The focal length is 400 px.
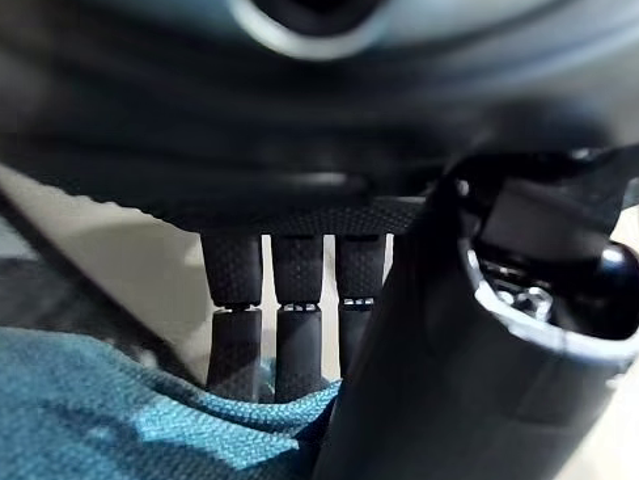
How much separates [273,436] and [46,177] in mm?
68

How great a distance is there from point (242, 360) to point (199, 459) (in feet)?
0.178

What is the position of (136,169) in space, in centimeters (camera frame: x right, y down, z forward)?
(-3.0, -1.1, 6.9)

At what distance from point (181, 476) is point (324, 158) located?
0.066 metres

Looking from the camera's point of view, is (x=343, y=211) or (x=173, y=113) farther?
(x=343, y=211)

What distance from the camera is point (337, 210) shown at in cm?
8.3

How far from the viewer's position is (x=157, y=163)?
2.64 inches

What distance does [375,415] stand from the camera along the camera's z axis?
72 millimetres

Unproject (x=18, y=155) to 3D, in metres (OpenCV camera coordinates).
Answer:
(-0.047, -0.013, 0.068)

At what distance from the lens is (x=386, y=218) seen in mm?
87

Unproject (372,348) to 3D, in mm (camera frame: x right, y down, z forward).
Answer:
(10, 21, 74)

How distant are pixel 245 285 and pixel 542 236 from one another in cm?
9.6

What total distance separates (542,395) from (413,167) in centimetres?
4.0

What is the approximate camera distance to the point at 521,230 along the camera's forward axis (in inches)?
2.45

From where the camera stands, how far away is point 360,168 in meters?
0.067

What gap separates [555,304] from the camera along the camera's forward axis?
0.203 feet

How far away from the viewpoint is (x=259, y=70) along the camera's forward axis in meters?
0.053

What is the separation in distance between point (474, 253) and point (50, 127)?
2.61 inches

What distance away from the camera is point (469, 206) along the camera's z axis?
63mm

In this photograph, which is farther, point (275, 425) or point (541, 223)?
point (275, 425)

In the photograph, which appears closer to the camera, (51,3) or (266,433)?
(51,3)
